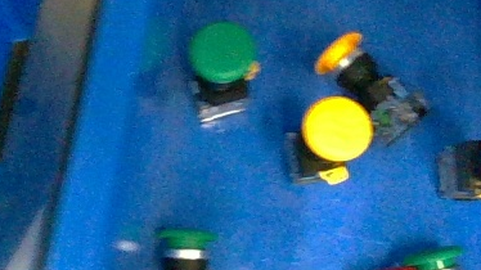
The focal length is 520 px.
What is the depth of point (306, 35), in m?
0.378
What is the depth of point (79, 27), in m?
0.367
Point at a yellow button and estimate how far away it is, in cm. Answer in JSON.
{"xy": [337, 127], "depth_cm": 28.2}
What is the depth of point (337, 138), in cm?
27.9
